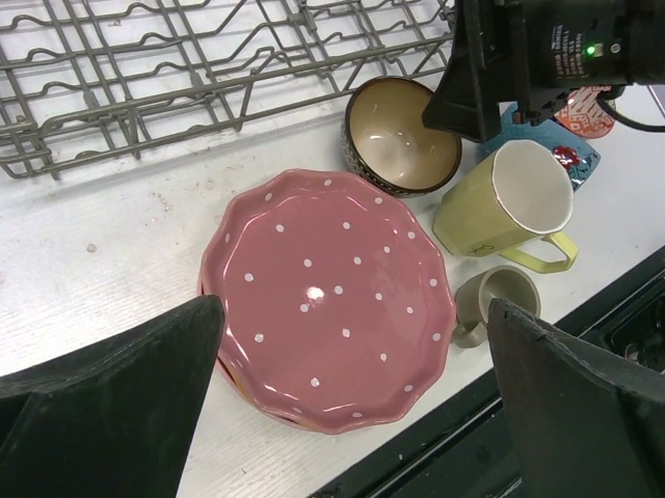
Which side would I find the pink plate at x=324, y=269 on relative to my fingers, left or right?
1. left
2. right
1. left
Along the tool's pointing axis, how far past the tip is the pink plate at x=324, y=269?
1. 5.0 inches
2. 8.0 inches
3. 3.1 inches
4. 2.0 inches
1. 5.0 inches
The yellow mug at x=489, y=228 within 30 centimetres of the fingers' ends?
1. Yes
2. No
1. Yes
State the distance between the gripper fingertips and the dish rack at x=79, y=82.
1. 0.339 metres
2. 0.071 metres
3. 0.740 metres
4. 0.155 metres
1. 0.339 metres
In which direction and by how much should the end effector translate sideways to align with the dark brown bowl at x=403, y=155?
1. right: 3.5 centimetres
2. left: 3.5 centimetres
1. right: 3.5 centimetres
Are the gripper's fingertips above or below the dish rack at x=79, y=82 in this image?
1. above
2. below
2. below
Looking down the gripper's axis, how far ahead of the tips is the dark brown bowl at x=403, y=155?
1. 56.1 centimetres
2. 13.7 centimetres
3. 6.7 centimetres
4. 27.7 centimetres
4. 27.7 centimetres
